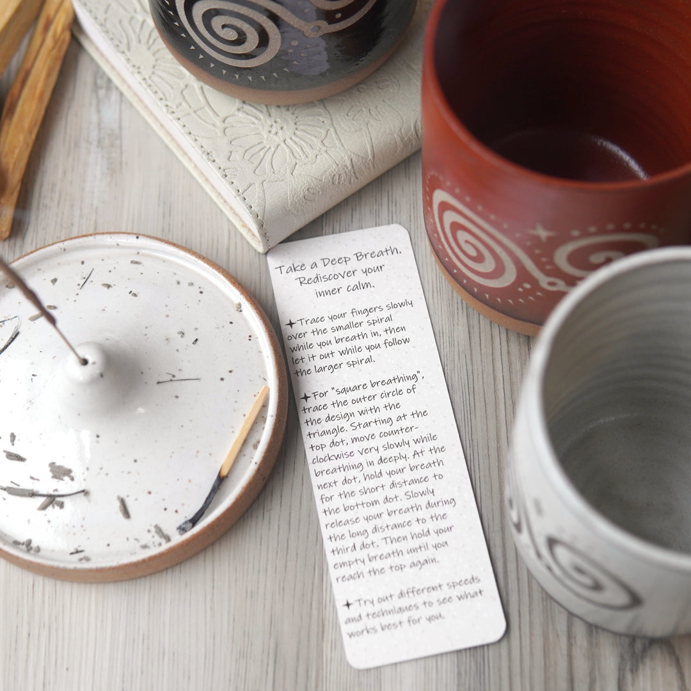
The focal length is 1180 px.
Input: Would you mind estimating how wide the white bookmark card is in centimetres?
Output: 5.0
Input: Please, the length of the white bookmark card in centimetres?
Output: 14.2
